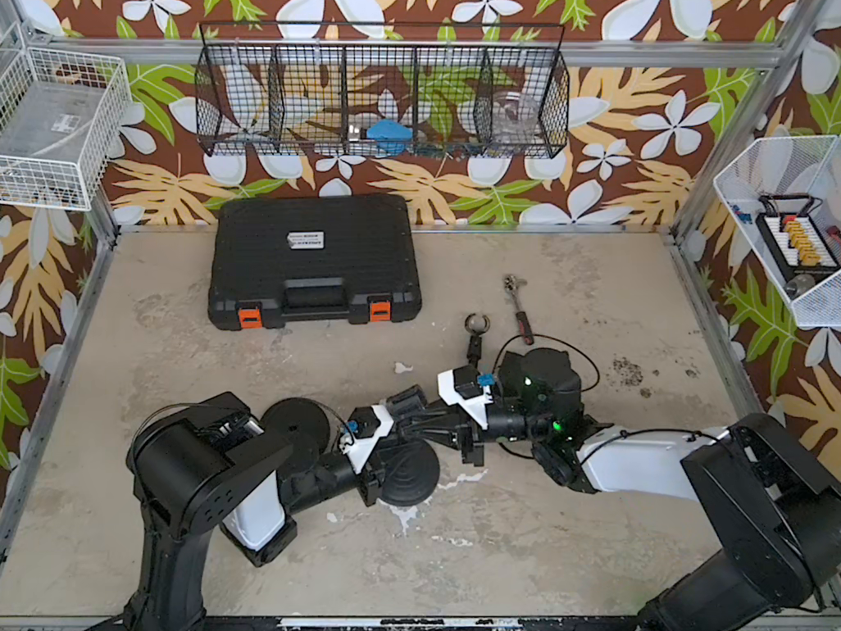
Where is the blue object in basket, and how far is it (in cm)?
(392, 137), 96.5 cm
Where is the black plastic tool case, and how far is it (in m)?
(275, 259), 1.087 m
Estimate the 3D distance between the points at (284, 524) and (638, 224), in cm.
97.4
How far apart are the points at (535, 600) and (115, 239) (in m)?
1.012
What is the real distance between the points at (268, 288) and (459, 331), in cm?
34.6
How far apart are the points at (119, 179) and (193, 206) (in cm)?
14.7
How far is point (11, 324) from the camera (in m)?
0.936
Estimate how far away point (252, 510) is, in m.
0.639
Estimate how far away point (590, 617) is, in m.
0.792
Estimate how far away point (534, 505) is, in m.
0.882
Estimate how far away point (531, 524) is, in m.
0.870
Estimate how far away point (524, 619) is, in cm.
78.7
